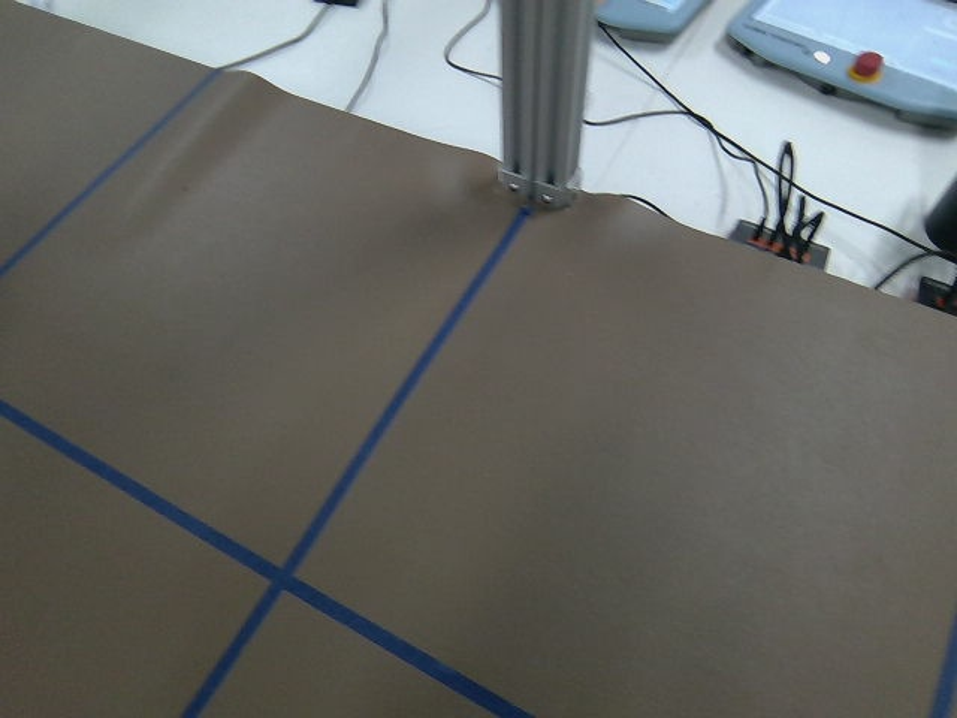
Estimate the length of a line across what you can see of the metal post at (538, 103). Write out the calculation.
Physical size ≈ 6.2 cm
Opposite edges: (503, 103), (582, 103)
Size in the image = 582 − 503 = 79 px
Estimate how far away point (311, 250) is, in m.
0.601
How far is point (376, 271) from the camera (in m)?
0.584
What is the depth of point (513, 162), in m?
0.586
